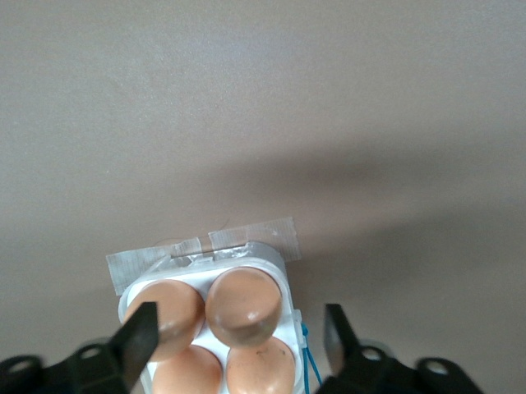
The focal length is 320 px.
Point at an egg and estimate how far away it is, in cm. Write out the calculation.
Position in the image: (243, 305)
Opposite edges: (243, 268), (243, 346)
Apparent size = 346 - 268 = 78 px
Real size ~ 4.2 cm
Distance from the camera = focal length * real size / apparent size = 320 * 4.2 / 78 = 17.2 cm
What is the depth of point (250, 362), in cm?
18.3
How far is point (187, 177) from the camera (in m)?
0.205
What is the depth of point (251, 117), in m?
0.196
